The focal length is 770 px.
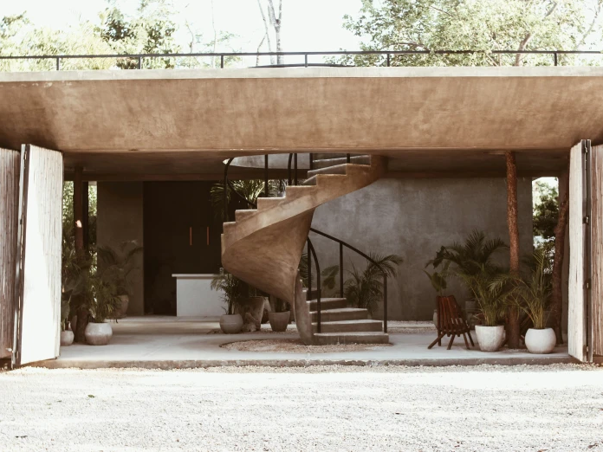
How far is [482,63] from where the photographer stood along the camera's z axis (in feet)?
58.9

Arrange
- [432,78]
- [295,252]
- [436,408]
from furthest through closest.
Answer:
1. [295,252]
2. [432,78]
3. [436,408]

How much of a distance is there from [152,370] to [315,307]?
8.64 ft

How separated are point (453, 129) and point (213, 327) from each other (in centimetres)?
613

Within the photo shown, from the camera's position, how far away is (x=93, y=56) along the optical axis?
8178mm

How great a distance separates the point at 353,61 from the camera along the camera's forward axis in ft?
66.8

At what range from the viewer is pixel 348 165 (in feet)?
30.4

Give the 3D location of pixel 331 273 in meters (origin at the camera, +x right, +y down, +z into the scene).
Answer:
(0.52, 0.82, 13.35)

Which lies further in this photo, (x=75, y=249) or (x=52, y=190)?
(x=75, y=249)

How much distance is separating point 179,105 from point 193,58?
1502 cm

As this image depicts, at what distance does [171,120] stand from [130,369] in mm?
2765

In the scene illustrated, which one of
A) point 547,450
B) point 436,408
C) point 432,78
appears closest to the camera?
point 547,450

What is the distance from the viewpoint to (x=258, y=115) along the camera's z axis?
330 inches

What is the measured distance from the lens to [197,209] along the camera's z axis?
16110mm

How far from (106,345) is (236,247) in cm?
230

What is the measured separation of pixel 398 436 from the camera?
199 inches

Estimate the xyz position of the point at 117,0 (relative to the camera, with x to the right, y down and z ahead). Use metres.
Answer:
(-5.56, -6.81, 23.20)

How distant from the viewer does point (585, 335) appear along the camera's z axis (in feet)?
27.0

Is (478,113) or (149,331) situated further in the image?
(149,331)

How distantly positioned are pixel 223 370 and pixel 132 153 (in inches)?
119

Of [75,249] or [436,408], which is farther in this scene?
[75,249]

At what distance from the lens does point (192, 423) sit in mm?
5489

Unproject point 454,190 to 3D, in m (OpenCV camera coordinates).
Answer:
(2.81, -0.64, 14.21)
